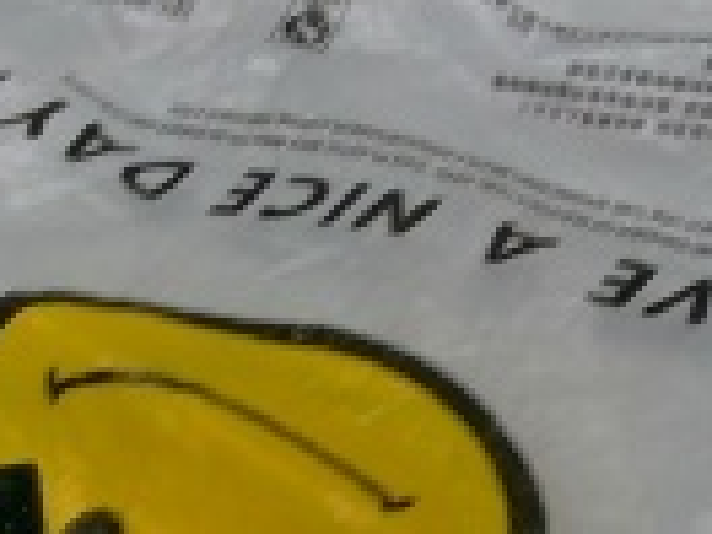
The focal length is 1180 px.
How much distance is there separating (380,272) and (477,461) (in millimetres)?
51

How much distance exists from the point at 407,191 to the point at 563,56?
0.187 feet

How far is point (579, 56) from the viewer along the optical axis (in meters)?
0.281

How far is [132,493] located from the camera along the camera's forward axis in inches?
8.09

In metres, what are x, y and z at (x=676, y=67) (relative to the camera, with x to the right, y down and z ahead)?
(0.074, -0.046, 0.273)

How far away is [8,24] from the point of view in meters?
0.341

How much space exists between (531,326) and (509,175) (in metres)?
0.044

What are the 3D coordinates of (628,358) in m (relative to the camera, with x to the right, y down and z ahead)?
(0.051, 0.017, 0.215)

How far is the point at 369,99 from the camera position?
281 mm

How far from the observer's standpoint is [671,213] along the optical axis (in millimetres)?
241

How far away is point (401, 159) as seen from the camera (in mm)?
263

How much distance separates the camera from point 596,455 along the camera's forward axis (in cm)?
20.1

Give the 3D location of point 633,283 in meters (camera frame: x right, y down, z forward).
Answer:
(0.055, 0.003, 0.228)

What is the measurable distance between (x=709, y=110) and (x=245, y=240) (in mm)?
106

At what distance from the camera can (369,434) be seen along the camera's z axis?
20.9cm

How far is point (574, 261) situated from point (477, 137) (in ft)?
0.147

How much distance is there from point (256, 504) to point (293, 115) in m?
0.112

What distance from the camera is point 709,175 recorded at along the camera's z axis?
24.9 cm
